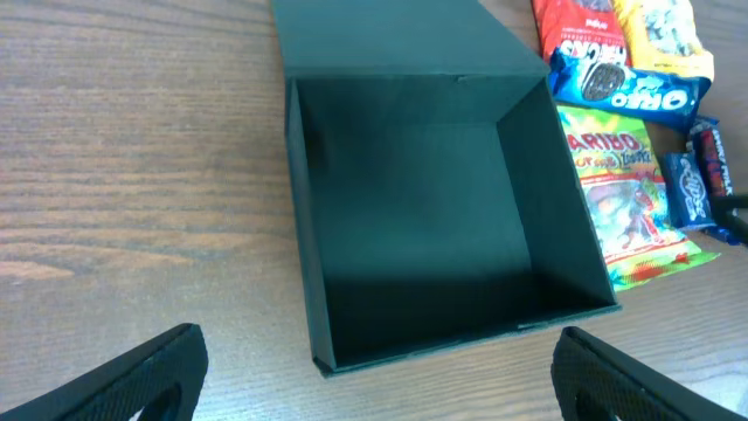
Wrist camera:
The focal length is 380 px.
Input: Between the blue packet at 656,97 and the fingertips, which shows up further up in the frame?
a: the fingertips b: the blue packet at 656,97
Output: b
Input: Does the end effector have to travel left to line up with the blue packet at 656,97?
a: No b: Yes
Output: a
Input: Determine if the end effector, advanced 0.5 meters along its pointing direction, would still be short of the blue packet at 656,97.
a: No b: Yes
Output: a
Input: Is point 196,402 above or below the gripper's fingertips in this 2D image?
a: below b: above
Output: a
